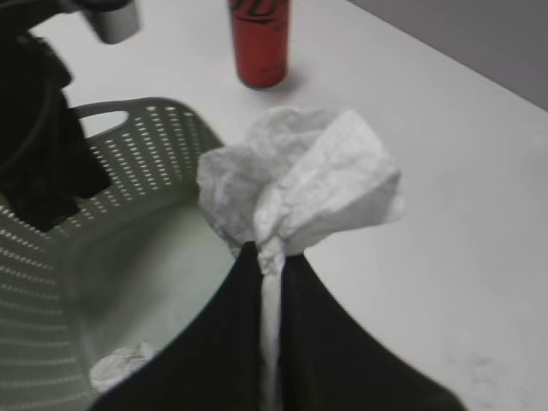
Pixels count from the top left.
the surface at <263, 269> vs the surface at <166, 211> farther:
surface at <166, 211>
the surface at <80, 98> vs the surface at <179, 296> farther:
surface at <80, 98>
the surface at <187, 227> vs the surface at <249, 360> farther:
surface at <187, 227>
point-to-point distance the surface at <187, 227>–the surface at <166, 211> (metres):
0.025
